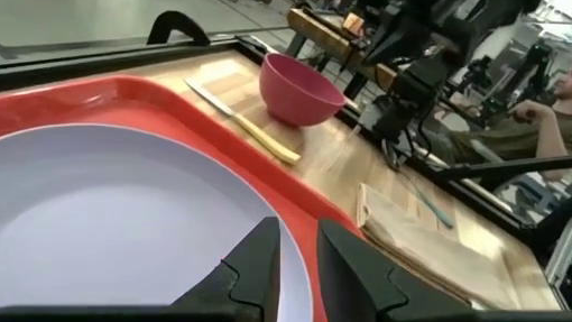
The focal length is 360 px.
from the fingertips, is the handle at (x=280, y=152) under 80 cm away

yes

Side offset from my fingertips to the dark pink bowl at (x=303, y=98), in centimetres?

3.8 right

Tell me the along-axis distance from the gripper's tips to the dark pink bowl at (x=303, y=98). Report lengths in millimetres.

443

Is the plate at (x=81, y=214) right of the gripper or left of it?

left

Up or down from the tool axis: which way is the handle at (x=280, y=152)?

down

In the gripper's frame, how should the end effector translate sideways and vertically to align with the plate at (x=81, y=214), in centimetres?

15.0 left; 6.5 down

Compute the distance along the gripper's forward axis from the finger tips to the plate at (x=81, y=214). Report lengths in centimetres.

14.5

